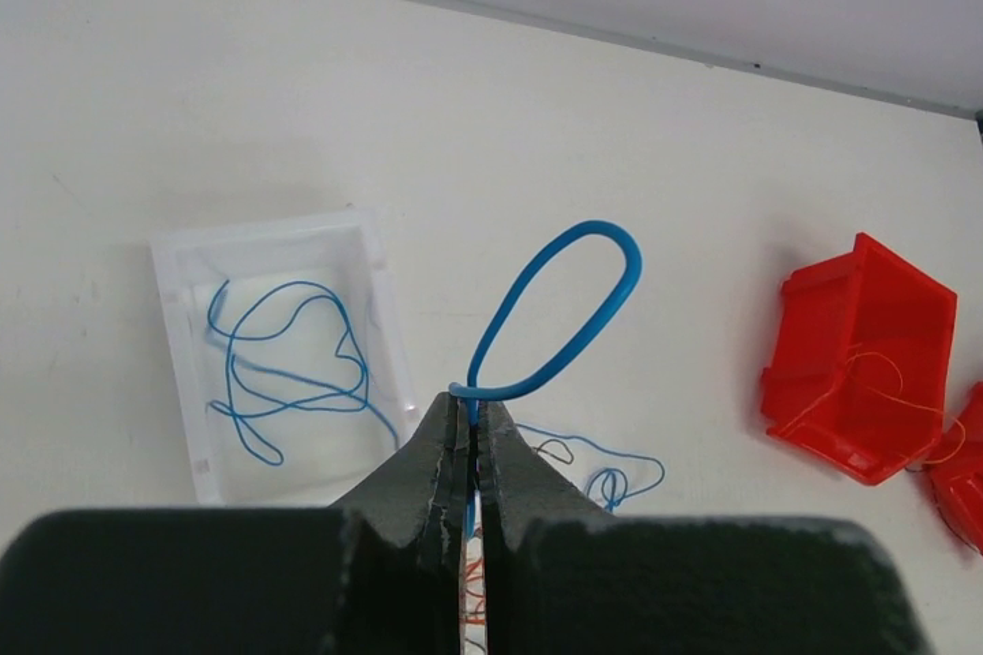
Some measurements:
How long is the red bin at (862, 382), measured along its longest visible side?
approx. 7.4 inches
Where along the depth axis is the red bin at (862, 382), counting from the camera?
approx. 21.4 inches
